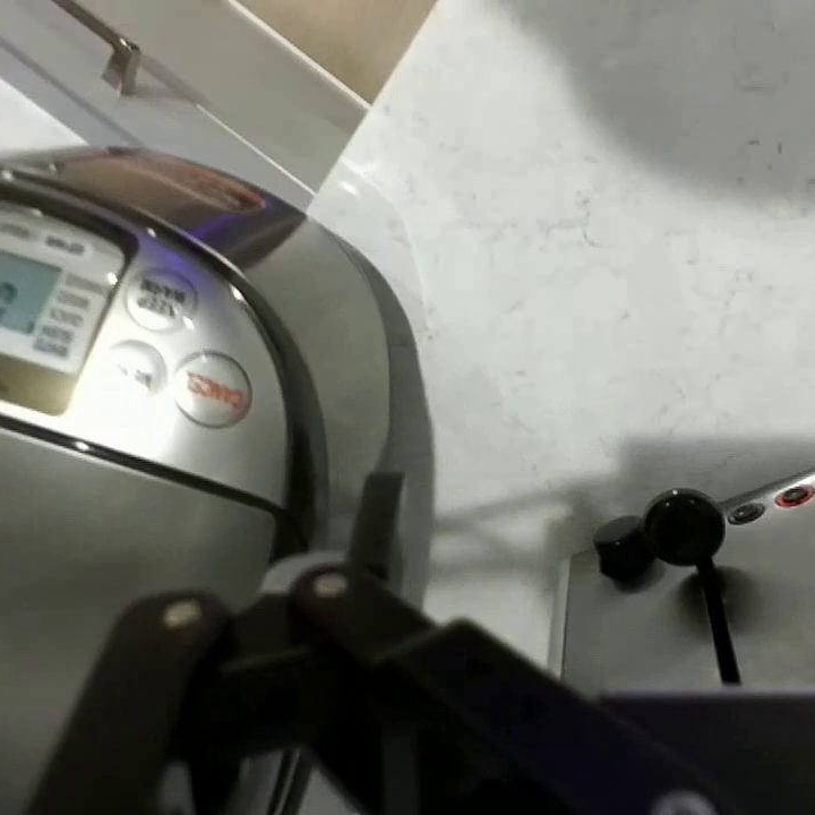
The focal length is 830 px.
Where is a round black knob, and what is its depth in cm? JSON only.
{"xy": [683, 528], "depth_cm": 33.5}
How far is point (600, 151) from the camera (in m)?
0.369
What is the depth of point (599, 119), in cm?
36.5
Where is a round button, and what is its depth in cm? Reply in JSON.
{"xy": [209, 386], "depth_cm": 25.1}
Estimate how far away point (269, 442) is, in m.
0.260
